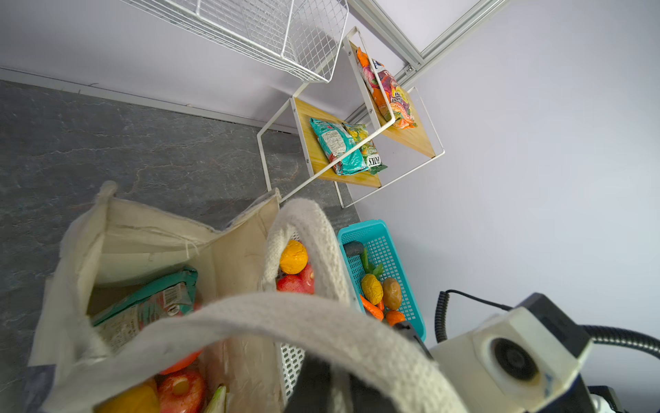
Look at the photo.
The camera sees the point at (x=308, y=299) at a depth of 0.075 m.
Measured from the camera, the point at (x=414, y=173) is 0.792 m away.
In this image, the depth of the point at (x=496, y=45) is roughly 0.630 m.
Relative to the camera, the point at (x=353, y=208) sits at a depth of 0.859 m.
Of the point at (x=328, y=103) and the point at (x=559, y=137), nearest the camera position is the point at (x=559, y=137).
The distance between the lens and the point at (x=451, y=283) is 0.740 m.
